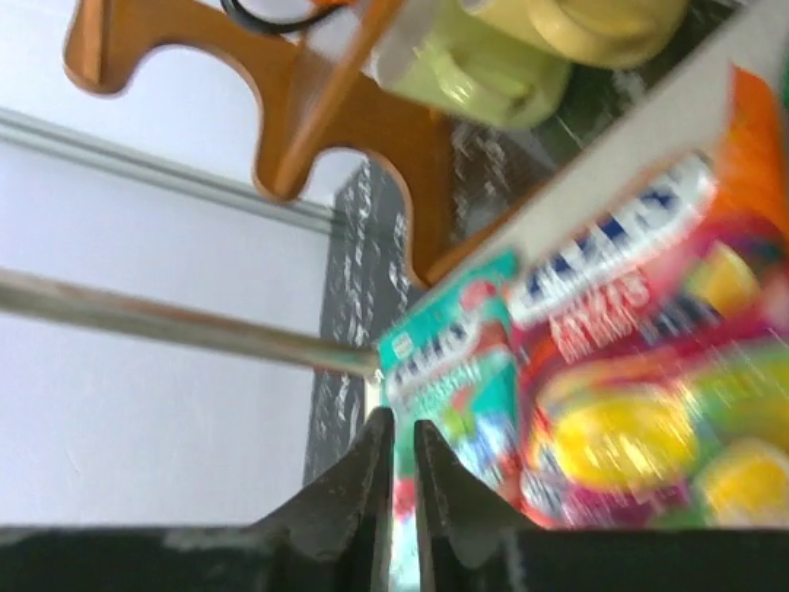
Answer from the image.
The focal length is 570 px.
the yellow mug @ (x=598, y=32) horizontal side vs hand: right
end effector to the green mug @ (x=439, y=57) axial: 253 mm
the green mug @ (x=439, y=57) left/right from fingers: 20 mm to the right
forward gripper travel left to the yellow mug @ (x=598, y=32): 195 mm
